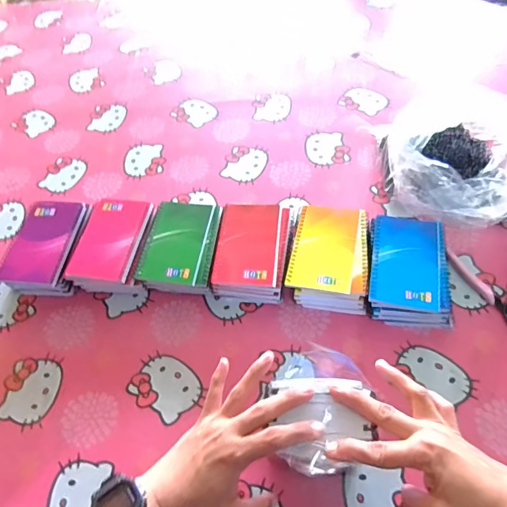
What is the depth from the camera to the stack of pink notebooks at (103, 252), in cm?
59.2
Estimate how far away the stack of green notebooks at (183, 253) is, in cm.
58.4
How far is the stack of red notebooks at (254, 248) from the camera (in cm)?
57.2
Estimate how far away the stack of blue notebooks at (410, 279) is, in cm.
53.9
